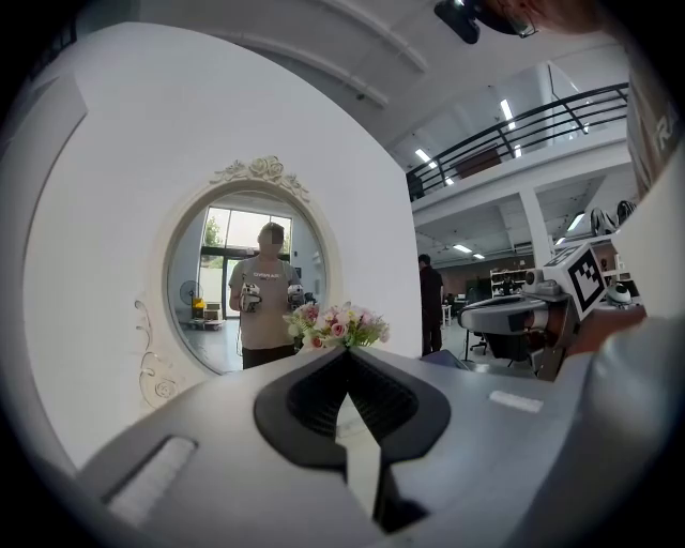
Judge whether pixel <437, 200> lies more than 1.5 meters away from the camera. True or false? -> True
